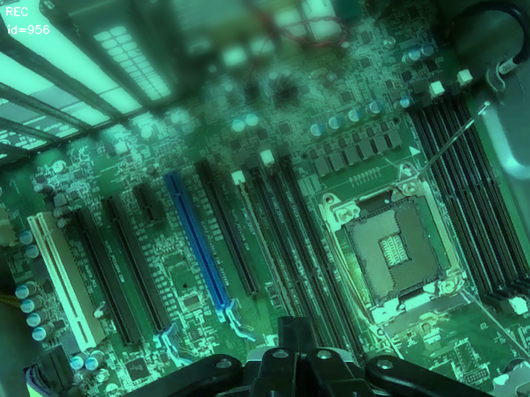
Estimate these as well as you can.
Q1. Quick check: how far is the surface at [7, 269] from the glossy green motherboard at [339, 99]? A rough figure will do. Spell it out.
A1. Twenty-four centimetres.

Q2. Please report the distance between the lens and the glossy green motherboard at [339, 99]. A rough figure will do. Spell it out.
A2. Twenty-three centimetres.

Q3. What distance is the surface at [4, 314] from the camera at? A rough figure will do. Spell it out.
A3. Twenty-one centimetres.

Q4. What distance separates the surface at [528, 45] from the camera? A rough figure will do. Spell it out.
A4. Nineteen centimetres.

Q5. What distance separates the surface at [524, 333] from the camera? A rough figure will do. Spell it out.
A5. Twenty-three centimetres.

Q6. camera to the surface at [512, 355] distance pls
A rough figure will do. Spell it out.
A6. Twenty-three centimetres.

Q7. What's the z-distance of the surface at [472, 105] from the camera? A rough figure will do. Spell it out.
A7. Twenty-three centimetres.

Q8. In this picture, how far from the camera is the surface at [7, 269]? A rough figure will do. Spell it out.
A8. Twenty-two centimetres.

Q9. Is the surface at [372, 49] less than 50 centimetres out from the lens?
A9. Yes.

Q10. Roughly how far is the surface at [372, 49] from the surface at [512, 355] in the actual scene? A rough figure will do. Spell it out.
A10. Twenty-three centimetres.

